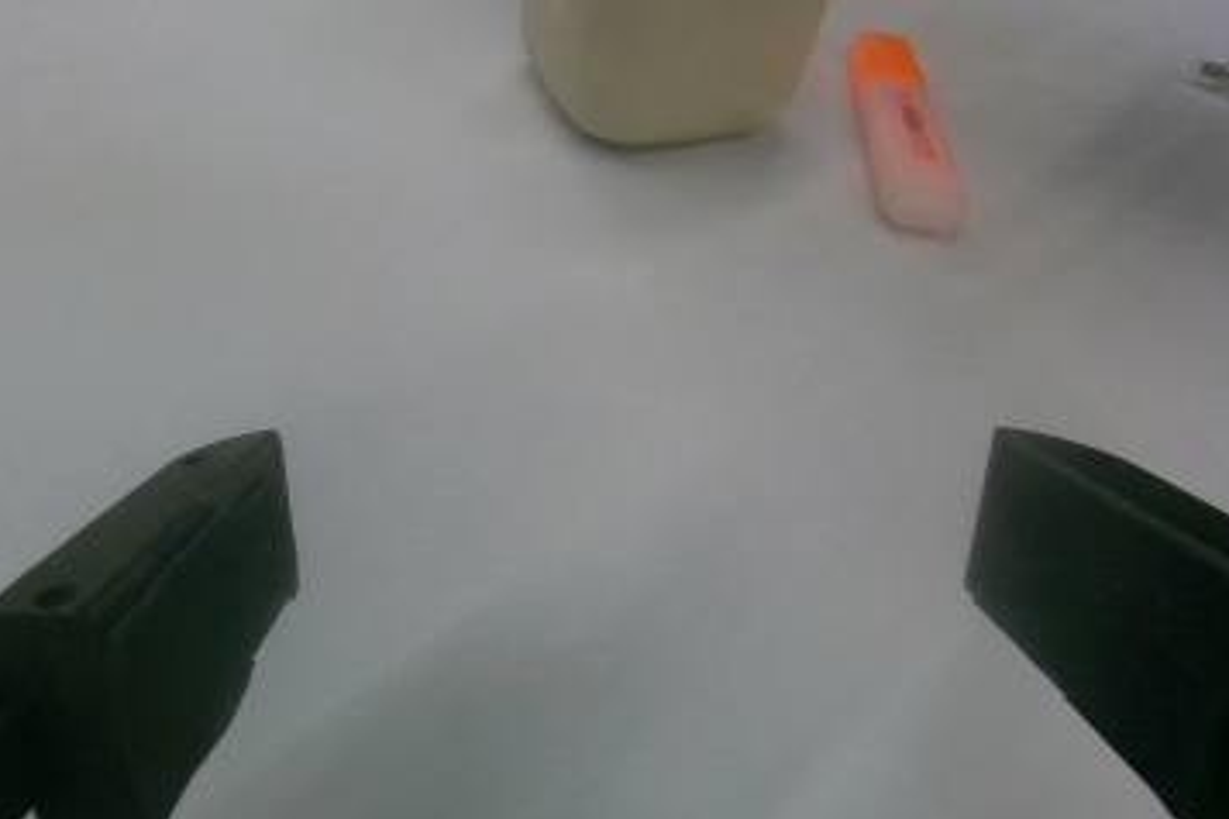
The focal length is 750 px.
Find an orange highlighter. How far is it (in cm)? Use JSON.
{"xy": [920, 197], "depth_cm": 22.5}
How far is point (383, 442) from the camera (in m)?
0.16
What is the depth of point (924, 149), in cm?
23.6
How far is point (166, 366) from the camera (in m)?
0.17
